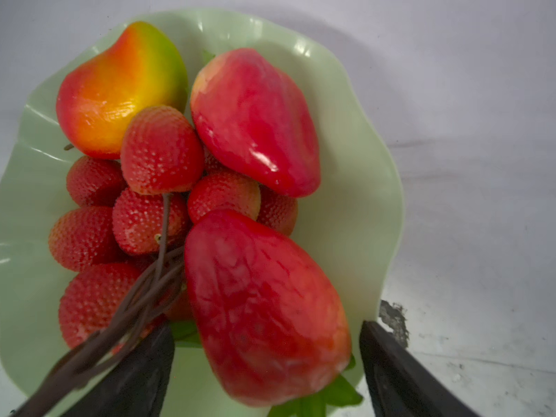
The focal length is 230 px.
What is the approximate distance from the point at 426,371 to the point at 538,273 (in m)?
0.14

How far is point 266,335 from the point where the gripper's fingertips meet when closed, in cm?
2.1

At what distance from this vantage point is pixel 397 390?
0.246 feet

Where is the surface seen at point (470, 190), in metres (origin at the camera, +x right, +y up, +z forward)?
(0.125, 0.011, 0.160)

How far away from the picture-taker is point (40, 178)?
143mm

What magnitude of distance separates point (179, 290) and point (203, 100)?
0.08 metres

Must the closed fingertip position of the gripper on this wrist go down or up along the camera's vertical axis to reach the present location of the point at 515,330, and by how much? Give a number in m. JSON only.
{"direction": "down", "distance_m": 0.021}

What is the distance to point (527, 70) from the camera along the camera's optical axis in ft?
0.53

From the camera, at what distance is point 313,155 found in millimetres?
108

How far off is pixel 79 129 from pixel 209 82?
3.08 inches

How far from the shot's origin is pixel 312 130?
0.366 ft

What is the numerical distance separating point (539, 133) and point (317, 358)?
0.20 m

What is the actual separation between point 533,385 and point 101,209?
267mm

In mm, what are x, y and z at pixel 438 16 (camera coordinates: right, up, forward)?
(115, 130, 173)

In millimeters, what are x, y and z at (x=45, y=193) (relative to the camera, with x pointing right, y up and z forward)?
(-153, 9, 145)

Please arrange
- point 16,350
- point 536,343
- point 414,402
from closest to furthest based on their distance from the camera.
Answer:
point 414,402 → point 16,350 → point 536,343

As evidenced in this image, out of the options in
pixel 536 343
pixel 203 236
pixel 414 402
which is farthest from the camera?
pixel 536 343

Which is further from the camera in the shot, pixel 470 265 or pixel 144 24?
pixel 470 265

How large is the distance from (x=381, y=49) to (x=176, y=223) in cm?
18.3

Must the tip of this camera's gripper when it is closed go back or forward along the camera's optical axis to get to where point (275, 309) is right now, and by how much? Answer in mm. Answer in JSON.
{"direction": "back", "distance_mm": 17}

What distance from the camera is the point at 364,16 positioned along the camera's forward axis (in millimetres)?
179

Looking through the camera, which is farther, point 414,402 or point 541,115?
point 541,115

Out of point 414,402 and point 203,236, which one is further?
point 203,236

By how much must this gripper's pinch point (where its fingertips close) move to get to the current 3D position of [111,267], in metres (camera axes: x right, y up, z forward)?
(-0.073, 0.021, 0.012)

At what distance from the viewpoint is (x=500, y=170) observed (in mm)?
159

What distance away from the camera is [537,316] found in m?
0.15

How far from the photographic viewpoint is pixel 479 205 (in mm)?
159
